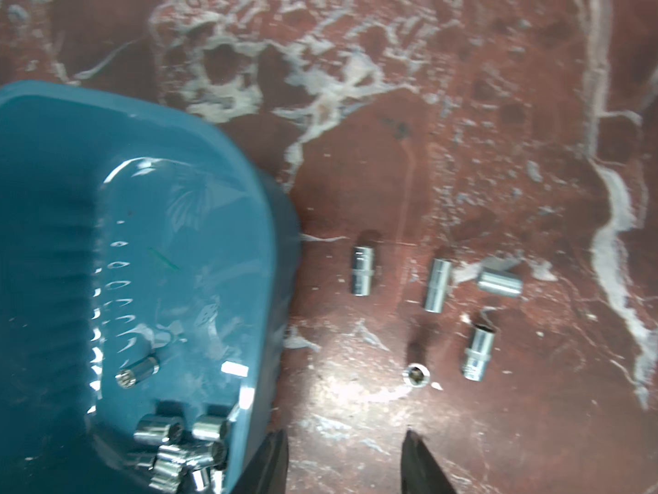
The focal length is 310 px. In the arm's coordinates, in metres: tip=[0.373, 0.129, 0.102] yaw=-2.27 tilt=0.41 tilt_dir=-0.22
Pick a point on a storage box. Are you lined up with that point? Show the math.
Storage box: at (25, 238)
Going straight down, the gripper lands at: (372, 347)
Offset right in the picture ≈ -0.194 m
Offset up in the picture ≈ 0.059 m
Picture right, in the arm's axes = (cos(yaw), sin(yaw)) = (cos(-2.27), sin(-2.27)) = (-0.644, -0.765)
Picture up, in the arm's axes = (-sin(yaw), cos(yaw)) = (0.765, -0.644)
Move = offset right × picture right + offset up × picture up = -0.194 × (-0.644, -0.765) + 0.059 × (0.765, -0.644) = (0.170, 0.110) m
Target = tip + move = (0.373, 0.129) + (0.170, 0.110) = (0.543, 0.239) m
Length of the move = √(0.170² + 0.110²) = 0.202 m
Lined up (within 0.02 m)? 0.202 ≥ 0.02, so no
